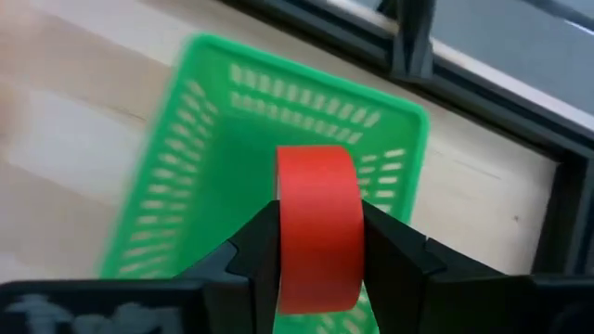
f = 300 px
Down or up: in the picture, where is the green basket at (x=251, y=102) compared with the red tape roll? up
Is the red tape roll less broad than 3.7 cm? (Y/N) Y.
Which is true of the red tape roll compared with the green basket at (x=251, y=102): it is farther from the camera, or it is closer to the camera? closer
